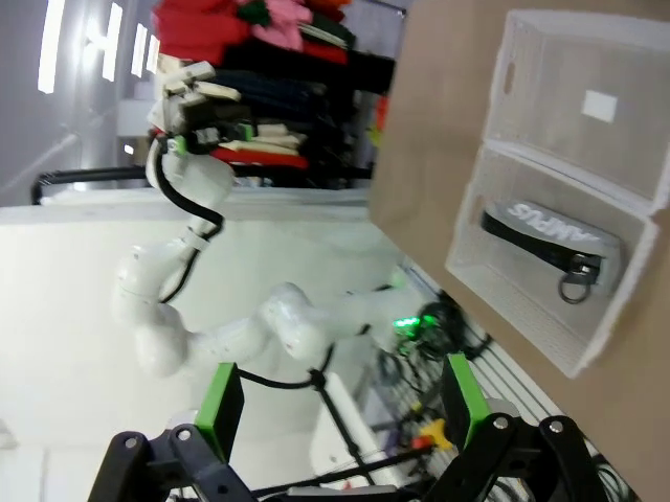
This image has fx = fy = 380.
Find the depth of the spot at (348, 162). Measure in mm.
3052

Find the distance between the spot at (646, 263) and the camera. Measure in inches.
14

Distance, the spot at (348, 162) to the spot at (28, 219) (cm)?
237

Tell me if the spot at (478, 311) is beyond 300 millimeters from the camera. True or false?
True.

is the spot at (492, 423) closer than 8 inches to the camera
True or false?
True.

